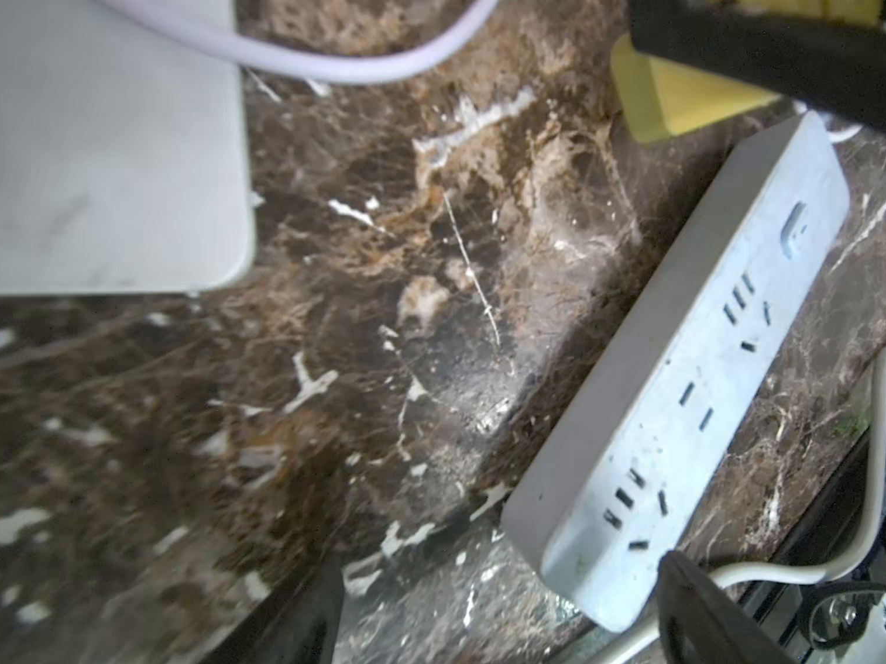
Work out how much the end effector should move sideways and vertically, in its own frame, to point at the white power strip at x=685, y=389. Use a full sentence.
It's 2.3 in to the right and 1.0 in up in the gripper's frame.
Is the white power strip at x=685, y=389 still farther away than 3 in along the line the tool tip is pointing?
No
